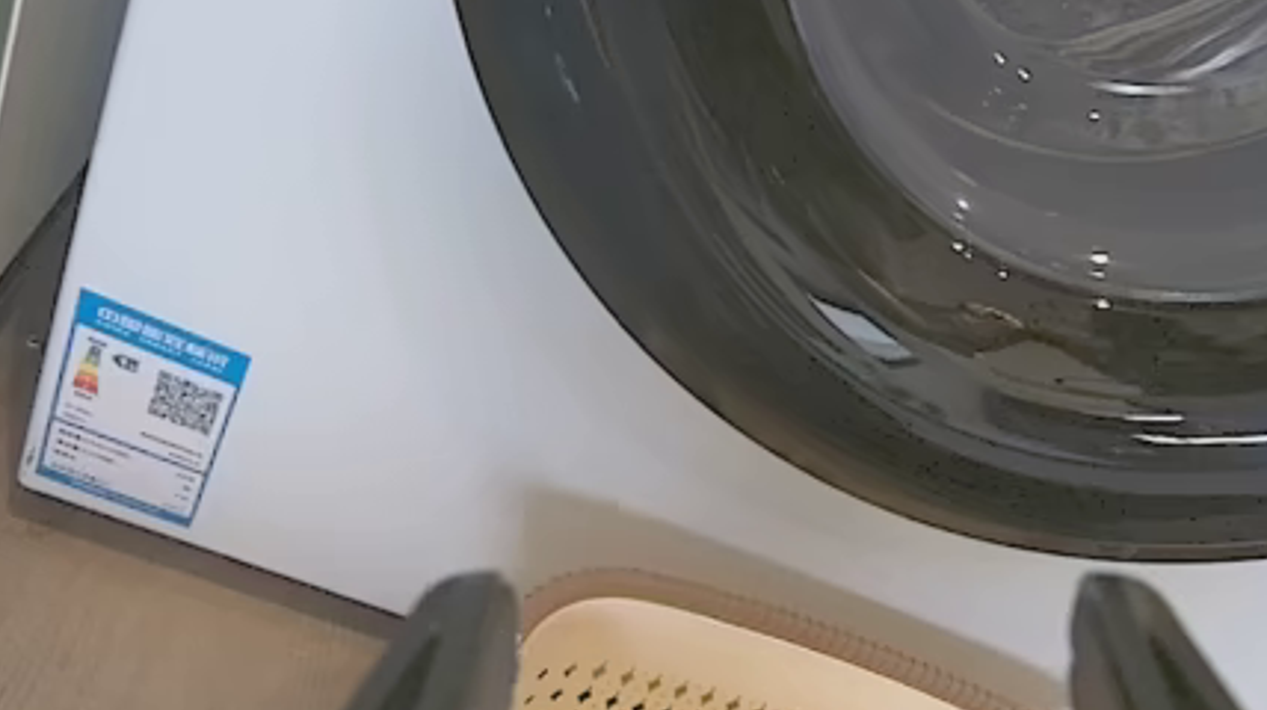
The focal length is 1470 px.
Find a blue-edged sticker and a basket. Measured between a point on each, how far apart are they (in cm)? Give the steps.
Blue-edged sticker: pixel (143, 397), depth: about 58.8 cm
Basket: pixel (735, 702), depth: about 63.4 cm
Difference in the image plane: about 27.1 cm
Depth difference = 63.4 - 58.8 = 4.6 cm
Distance = sqrt(difference in the image plane^2 + depth difference^2) = sqrt(27.1^2 + 4.6^2) = 27.5 cm
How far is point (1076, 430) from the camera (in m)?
0.543
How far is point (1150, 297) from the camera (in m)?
0.533
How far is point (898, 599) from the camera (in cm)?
65.8
